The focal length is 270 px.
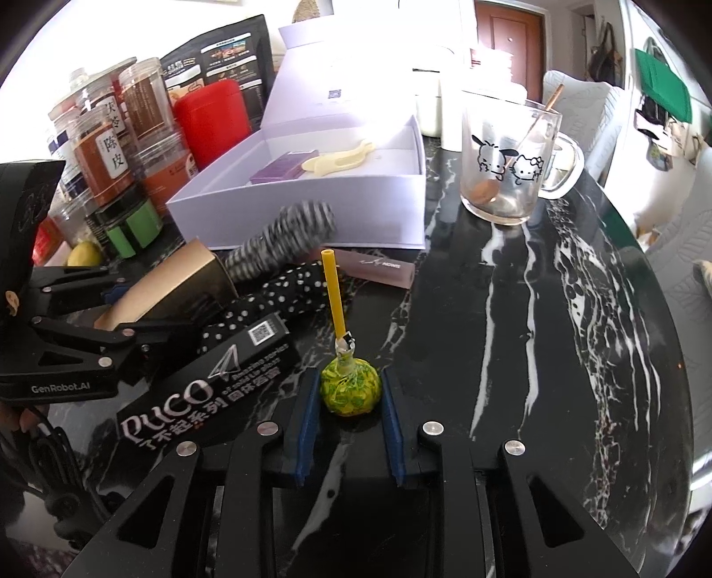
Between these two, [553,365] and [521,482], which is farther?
[553,365]

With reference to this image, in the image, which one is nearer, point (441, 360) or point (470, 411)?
point (470, 411)

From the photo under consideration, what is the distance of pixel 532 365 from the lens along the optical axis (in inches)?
4.91

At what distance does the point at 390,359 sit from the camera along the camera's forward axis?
0.464 ft

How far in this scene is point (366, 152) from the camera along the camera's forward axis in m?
0.31

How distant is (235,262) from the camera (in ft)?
0.58

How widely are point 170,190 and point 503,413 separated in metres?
0.39

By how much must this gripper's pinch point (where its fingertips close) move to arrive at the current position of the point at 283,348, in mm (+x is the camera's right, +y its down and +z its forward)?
(-34, -14, 3)

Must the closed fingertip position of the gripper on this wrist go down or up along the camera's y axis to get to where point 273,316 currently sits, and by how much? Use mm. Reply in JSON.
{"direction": "up", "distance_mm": 30}

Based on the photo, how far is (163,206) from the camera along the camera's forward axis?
0.27 metres

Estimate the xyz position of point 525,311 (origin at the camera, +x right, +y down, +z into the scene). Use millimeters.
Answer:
(111, 5, 148)

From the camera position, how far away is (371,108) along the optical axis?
29.5 cm

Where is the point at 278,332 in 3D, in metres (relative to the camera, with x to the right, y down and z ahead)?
(-0.035, 0.014, 0.129)

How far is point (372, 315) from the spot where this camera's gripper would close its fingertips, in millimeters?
45

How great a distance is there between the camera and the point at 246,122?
305 millimetres

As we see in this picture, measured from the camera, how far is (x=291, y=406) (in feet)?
0.30

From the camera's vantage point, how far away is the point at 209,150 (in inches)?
11.42

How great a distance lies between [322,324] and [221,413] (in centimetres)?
7.9

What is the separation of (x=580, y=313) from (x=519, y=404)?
88 mm

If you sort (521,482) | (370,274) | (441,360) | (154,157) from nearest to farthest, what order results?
(521,482) < (441,360) < (370,274) < (154,157)

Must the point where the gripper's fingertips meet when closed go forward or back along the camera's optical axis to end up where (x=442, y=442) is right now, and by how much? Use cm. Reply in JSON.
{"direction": "back", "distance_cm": 6.1}

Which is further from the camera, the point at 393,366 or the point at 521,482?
the point at 393,366

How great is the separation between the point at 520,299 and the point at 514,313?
0.01 metres

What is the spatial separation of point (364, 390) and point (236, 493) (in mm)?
67

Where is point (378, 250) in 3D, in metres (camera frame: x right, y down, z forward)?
(0.021, -0.039, 0.198)

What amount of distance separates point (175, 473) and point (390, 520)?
87 mm

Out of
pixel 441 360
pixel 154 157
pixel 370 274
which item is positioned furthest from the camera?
pixel 154 157
